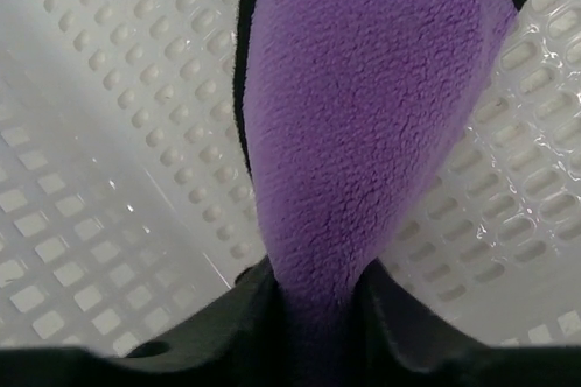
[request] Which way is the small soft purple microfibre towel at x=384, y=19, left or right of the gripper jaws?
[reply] right
